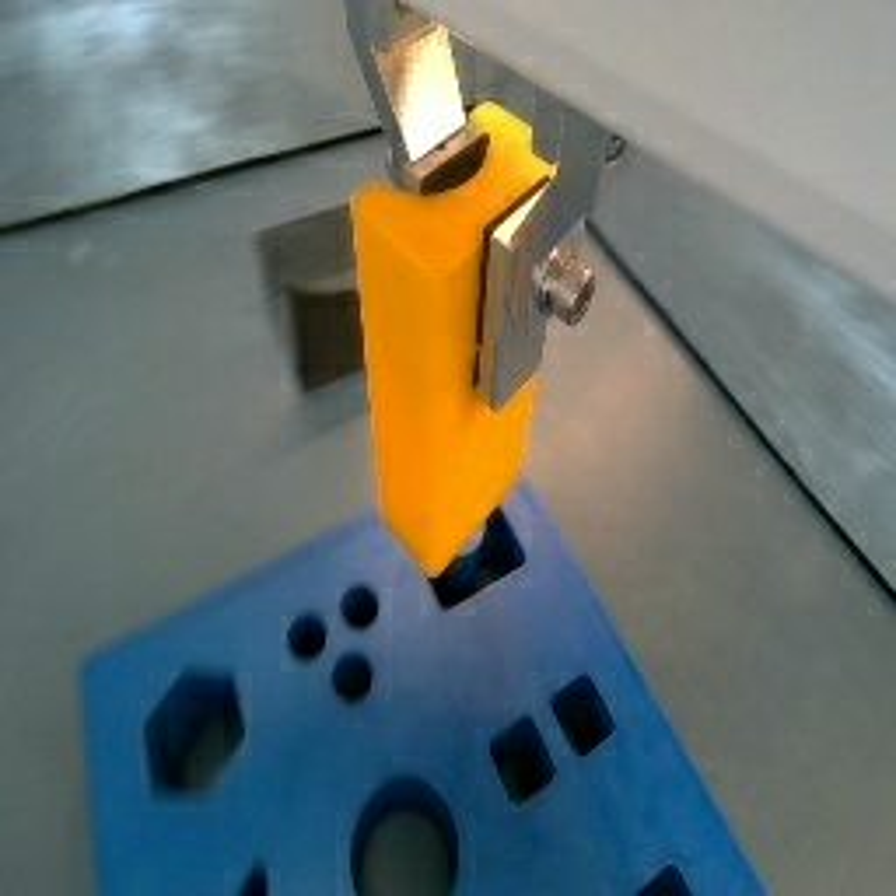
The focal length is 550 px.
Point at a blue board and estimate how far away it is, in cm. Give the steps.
Position in the image: (264, 771)
Endpoints: (85, 691), (645, 691)
Span in pixels = 645 - 85 = 560 px
Physical span: about 24.9 cm
Depth = focal length * physical span / span in pixels = 550 * 24.9 / 560 = 24.5 cm
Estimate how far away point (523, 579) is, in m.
0.276
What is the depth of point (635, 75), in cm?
6.8
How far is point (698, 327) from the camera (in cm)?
43.1
